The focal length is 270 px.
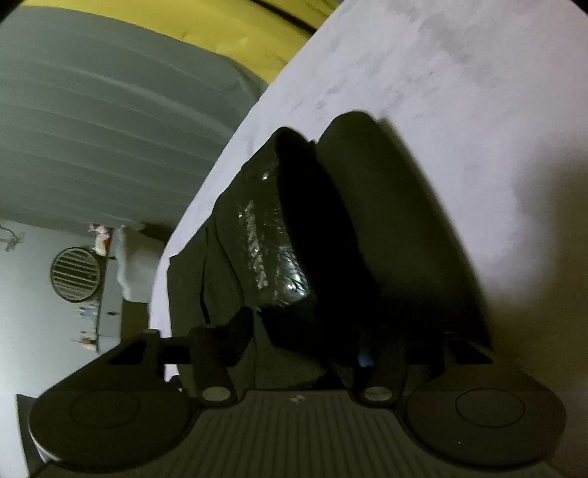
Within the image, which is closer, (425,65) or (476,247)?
(476,247)

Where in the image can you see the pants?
(330, 228)

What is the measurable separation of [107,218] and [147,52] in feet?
4.379

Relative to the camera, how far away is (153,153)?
3.817ft

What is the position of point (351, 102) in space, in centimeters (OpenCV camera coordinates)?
(4.2, -12.7, 20.7)

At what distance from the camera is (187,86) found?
87.6 cm

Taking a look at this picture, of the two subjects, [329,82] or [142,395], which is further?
[329,82]

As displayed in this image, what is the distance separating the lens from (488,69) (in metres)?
0.104

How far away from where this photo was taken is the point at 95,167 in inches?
45.92

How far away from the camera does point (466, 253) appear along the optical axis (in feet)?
0.367

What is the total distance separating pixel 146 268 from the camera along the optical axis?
1.548 meters

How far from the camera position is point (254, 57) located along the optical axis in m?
0.789

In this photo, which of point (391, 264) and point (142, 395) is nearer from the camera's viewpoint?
point (142, 395)

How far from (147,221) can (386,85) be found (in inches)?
74.26

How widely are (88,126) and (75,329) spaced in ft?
6.842

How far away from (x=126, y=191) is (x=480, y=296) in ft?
5.779

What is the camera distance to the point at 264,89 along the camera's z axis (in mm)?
920

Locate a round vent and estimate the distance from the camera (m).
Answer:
(75, 274), 1.980 m

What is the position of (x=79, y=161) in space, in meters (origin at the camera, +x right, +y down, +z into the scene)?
(-1.247, -0.503, 1.100)
